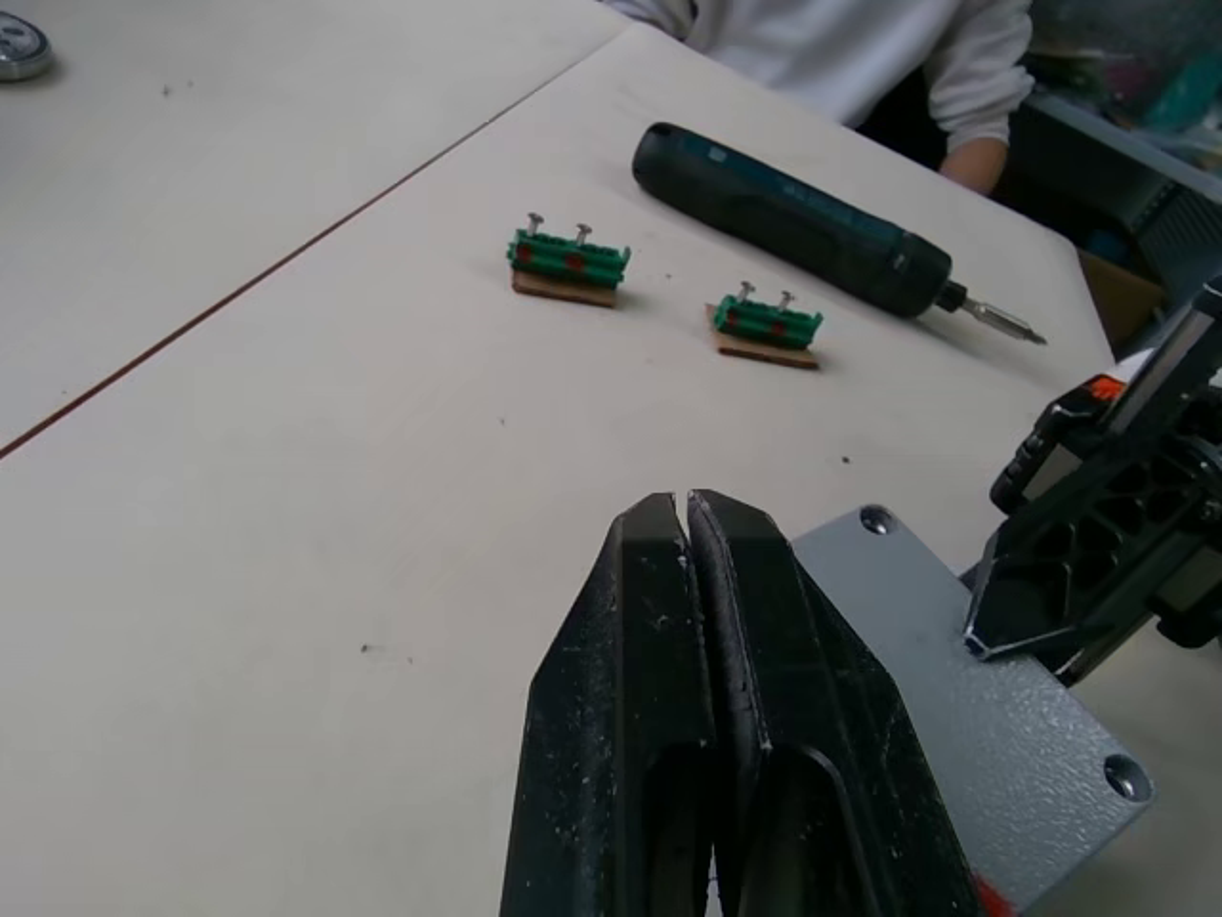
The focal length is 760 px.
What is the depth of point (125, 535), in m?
0.174
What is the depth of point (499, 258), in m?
0.302
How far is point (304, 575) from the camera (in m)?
0.184
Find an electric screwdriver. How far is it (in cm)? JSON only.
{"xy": [718, 186], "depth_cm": 36.7}
